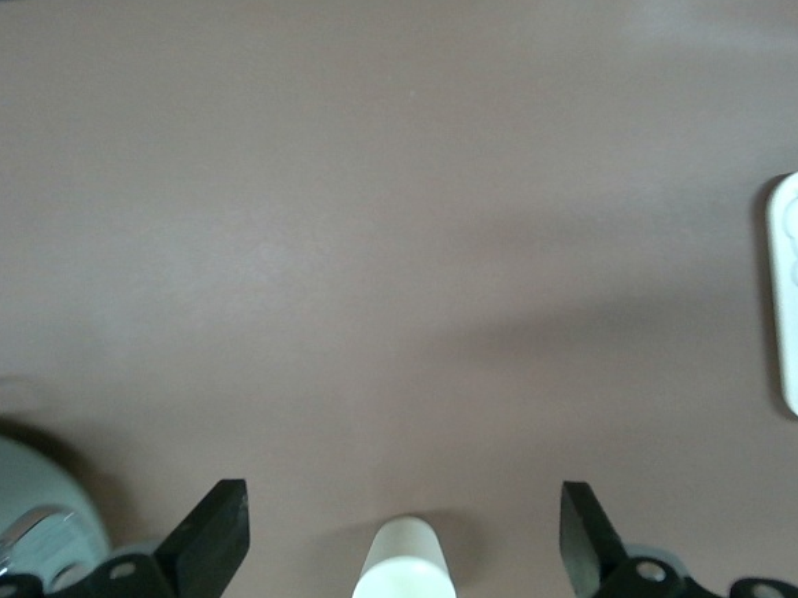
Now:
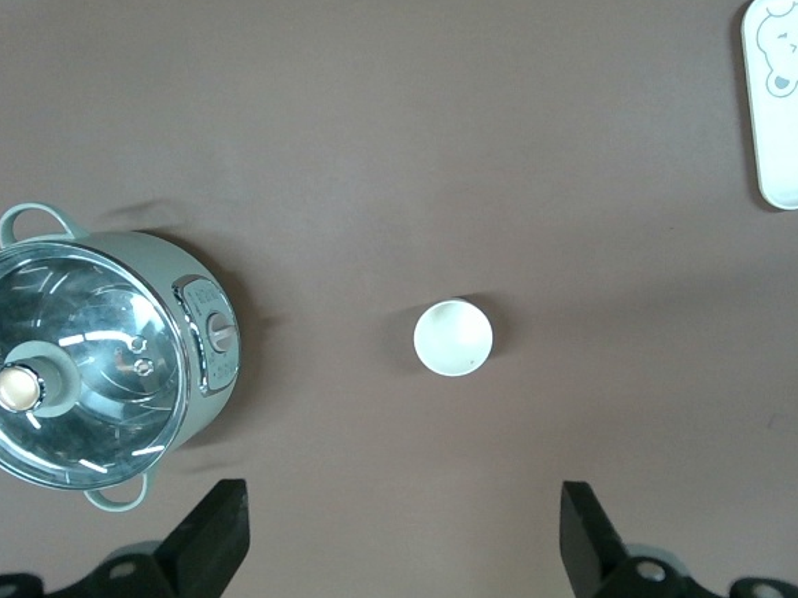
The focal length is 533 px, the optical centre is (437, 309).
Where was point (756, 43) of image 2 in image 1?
[782, 227]
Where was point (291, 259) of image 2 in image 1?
[192, 461]
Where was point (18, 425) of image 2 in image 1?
out of view
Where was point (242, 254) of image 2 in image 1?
[124, 452]
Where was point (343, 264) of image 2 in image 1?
[262, 469]
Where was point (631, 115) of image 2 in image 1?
[635, 302]
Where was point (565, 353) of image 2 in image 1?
[544, 584]
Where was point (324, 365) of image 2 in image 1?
[231, 596]
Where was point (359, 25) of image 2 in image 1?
[298, 171]
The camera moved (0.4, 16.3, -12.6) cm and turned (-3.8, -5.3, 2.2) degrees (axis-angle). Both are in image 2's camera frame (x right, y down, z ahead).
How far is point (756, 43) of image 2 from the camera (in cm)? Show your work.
Same point in image 1: (782, 227)
Lens distortion: small
Without the rotation = (782, 227) rotated by (3.8, 5.3, -2.2) degrees = (858, 168)
Disparity in y = 168 - 43 = 125 px
Pixels from centre = 168 - 309 = -141 px
Depth = (focal length * move down - pixels from centre * move ahead) / disparity = (533 * 16.3 - (-141) * (-12.6)) / 125 = (8687.9 - 1776.6) / 125 = 6911.3 / 125 = 55.3 cm
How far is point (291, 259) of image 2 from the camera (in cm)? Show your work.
Same point in image 1: (192, 461)
Lens distortion: small
Without the rotation = (192, 461) rotated by (3.8, 5.3, -2.2) degrees = (258, 427)
Disparity in y = 427 - 259 = 168 px
Pixels from centre = 427 - 309 = 118 px
Depth = (focal length * move down - pixels from centre * move ahead) / disparity = (533 * 16.3 - 118 * (-12.6)) / 168 = (8687.9 - (-1486.8)) / 168 = 10174.7 / 168 = 60.6 cm
